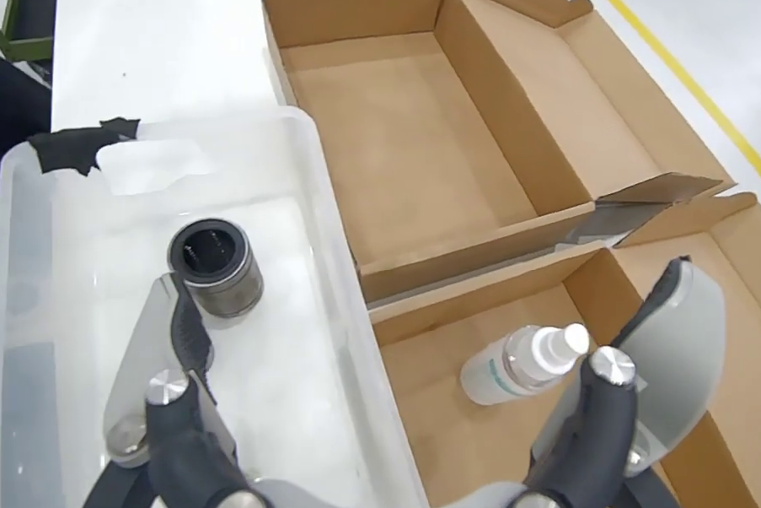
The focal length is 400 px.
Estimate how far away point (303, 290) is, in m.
0.333
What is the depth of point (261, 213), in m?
0.358
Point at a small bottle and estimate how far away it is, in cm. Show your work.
Pixel: (524, 364)
Edge pixels: (511, 333), (542, 392)
Size in pixels = √((542 - 511)² + (392 - 333)²) = 67 px
True size ≈ 3.7 cm
Distance from the camera = focal length × true size / size in pixels = 400 × 3.7 / 67 = 22.1 cm
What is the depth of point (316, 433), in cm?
28.9
